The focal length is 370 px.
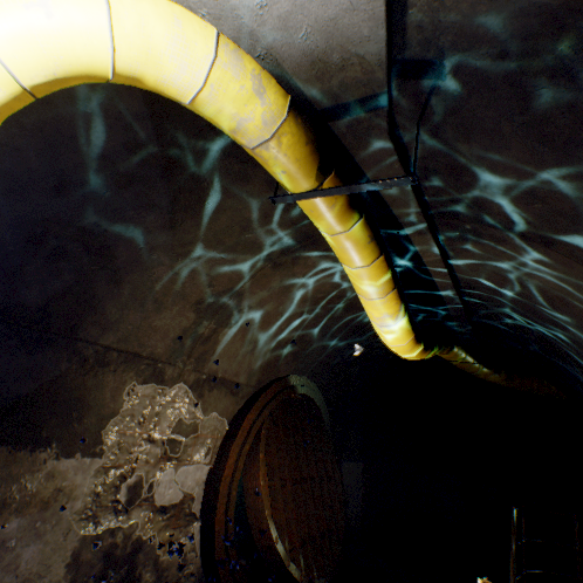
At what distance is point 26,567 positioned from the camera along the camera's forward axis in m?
3.08

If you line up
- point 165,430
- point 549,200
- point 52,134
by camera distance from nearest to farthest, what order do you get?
point 549,200
point 52,134
point 165,430

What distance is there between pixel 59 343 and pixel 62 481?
1.19 metres

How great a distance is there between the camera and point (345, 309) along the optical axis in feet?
18.5

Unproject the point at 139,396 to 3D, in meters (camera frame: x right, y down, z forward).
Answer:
(-1.54, 1.06, 3.87)

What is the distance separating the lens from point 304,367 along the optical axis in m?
6.20

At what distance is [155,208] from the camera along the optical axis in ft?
10.4

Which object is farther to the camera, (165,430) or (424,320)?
(424,320)

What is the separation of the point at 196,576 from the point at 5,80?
17.3ft

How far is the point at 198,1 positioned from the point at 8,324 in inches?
108

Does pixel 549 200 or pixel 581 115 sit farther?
pixel 549 200

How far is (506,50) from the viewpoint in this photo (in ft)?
5.47

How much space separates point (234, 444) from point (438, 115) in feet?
14.0

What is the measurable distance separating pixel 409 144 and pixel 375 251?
2.96ft

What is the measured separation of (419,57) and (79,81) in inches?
66.5

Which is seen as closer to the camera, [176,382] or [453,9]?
[453,9]

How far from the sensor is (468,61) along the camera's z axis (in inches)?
71.4

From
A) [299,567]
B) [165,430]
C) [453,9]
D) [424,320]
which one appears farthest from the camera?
[424,320]

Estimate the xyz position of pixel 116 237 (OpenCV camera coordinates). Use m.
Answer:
(-1.49, -0.47, 3.19)

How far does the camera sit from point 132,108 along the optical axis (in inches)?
100

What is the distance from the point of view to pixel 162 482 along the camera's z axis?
4174mm

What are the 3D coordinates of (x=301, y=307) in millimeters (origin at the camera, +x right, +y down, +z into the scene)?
(135, 207, 5134)

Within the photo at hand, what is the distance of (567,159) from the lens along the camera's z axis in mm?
1919
